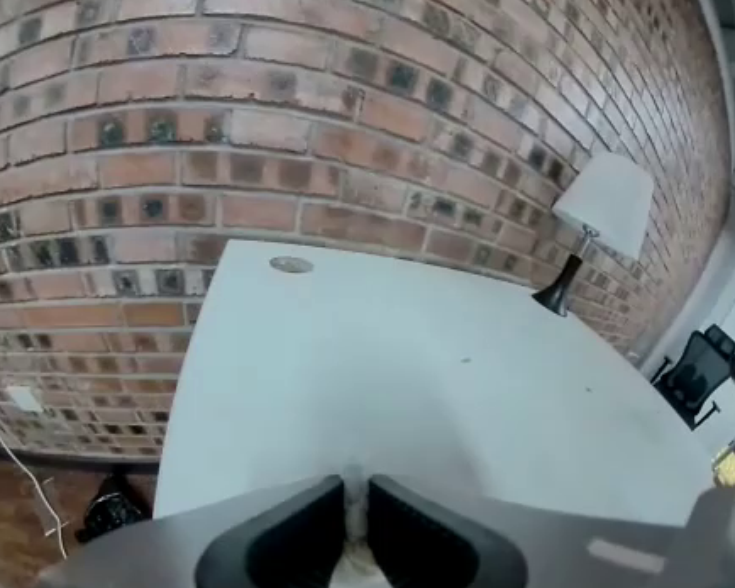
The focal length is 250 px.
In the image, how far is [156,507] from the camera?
0.067 m

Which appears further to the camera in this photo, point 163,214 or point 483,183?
point 483,183

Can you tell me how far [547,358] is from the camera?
1.011ft

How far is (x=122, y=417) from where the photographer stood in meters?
0.435

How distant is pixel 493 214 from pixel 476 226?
48 mm

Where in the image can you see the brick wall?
(303, 92)

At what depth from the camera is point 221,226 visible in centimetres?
36.5

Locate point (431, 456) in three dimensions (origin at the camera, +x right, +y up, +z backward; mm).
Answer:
(41, -98, -135)

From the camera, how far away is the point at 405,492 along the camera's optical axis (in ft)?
0.243

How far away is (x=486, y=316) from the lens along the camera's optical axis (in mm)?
371

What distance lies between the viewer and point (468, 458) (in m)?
0.139

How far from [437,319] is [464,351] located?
6.0 centimetres

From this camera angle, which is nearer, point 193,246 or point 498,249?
point 193,246

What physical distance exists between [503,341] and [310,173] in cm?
36.0

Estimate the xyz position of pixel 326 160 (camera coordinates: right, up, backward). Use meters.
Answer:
(-0.059, 0.204, -0.377)

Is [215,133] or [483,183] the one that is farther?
[483,183]

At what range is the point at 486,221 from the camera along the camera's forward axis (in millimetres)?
523

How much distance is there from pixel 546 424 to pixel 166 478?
283 mm
